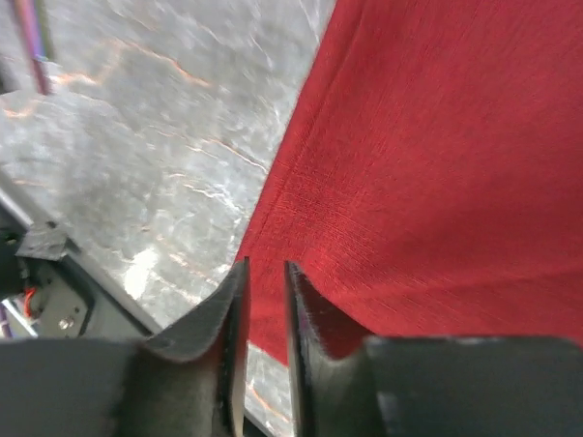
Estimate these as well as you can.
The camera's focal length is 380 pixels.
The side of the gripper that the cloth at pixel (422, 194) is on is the right.
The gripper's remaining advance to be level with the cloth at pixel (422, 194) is 1.8 in.
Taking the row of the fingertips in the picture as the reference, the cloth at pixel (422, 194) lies above it.
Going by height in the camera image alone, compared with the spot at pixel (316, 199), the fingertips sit lower.
